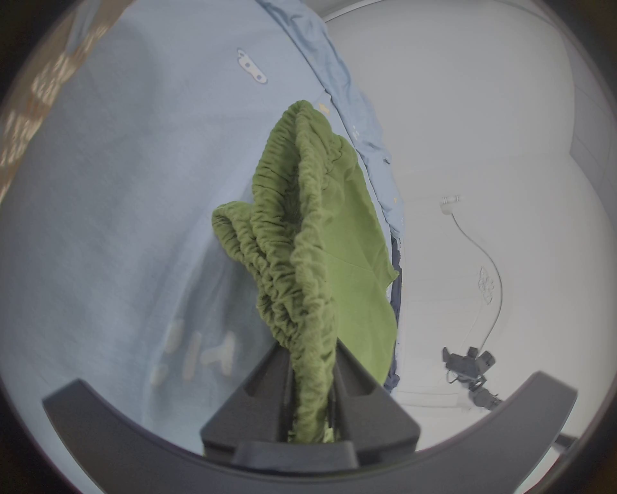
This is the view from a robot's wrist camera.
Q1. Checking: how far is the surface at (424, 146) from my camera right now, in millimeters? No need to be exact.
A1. 1203

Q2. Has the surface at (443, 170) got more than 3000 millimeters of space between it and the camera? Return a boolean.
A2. false

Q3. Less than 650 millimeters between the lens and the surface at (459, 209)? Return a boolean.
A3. false

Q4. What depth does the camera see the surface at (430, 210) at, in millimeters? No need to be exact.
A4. 1112

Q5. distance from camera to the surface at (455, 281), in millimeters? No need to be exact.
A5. 795

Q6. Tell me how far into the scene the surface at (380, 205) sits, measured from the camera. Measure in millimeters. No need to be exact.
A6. 640

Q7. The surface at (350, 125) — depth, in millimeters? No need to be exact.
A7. 385

